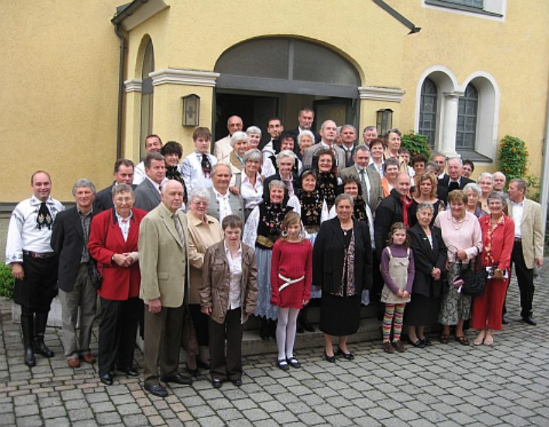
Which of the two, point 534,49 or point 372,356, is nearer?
point 372,356

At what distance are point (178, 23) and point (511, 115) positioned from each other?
31.7 ft

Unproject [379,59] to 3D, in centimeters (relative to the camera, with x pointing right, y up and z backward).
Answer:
(178, 262, -1055)

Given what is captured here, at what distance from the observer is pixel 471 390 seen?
601cm

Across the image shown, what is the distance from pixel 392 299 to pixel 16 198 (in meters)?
6.69

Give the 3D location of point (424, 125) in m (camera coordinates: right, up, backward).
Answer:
(3.50, 2.04, -14.51)

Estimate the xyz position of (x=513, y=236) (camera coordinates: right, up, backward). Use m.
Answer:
(2.94, -0.28, -7.62)

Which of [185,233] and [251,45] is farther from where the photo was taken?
[251,45]

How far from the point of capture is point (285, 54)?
998 centimetres

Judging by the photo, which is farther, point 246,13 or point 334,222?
point 246,13

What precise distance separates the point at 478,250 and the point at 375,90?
4114 mm

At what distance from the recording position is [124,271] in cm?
573

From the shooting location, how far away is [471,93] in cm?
1519

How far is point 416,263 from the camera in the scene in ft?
23.4

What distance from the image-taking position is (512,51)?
14.9 meters

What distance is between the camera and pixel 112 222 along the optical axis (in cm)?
576

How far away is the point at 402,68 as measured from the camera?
13445mm

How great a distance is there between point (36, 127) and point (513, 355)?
8.13 m

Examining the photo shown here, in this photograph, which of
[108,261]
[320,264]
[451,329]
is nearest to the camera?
[108,261]

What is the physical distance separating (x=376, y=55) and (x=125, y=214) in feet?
20.6

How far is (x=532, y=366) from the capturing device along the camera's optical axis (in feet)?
22.2

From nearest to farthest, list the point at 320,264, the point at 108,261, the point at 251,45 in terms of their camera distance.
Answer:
the point at 108,261
the point at 320,264
the point at 251,45

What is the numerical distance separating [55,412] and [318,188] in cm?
354
